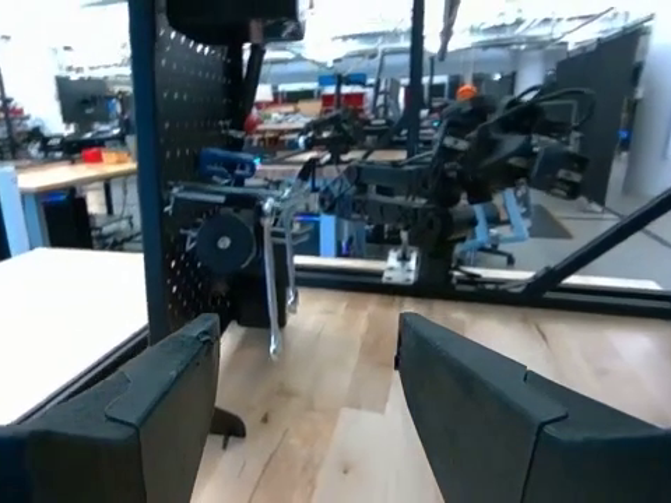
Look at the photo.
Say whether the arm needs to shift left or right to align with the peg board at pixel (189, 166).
left

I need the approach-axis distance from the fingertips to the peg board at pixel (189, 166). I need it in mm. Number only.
324

